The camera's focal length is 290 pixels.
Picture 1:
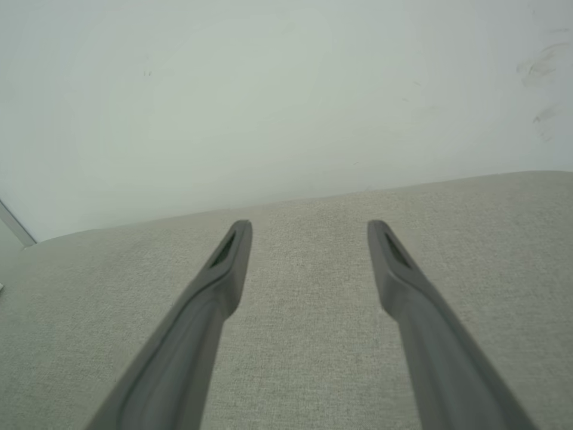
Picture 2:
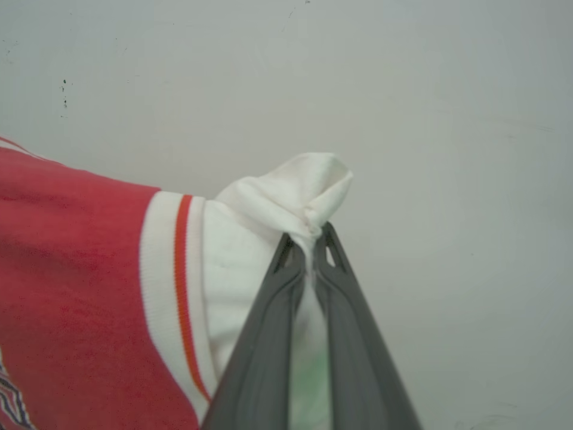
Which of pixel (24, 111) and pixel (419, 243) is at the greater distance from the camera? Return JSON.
{"answer": "pixel (24, 111)"}
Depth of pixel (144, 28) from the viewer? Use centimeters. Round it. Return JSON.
{"answer_cm": 34}
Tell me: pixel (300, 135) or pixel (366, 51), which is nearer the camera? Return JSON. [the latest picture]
{"answer": "pixel (366, 51)"}
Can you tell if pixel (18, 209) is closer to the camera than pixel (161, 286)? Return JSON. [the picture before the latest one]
{"answer": false}
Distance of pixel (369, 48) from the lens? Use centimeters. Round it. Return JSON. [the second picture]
{"answer_cm": 31}
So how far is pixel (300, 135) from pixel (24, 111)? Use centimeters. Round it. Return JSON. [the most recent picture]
{"answer_cm": 37}
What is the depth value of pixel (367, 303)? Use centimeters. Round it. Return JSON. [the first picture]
{"answer_cm": 27}
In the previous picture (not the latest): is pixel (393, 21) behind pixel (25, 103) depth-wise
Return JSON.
{"answer": false}
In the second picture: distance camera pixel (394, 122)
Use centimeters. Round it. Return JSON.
{"answer_cm": 32}
